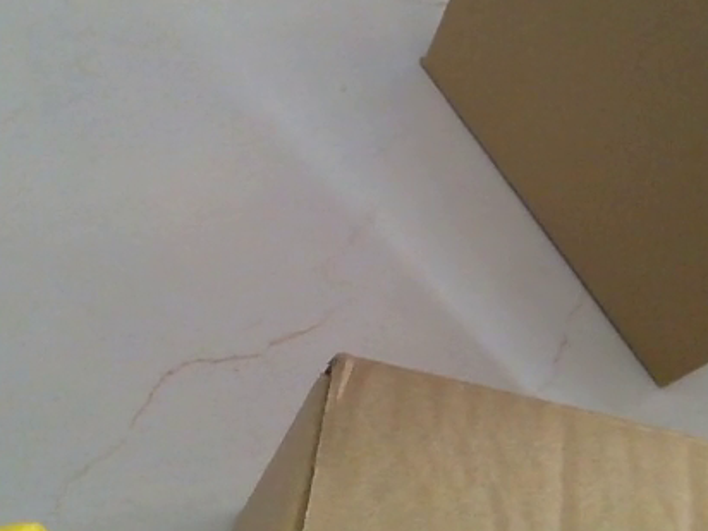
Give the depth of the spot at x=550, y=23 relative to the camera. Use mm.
about 312 mm
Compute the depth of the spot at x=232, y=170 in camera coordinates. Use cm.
about 33.1 cm
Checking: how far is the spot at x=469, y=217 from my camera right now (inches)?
about 14.0 in
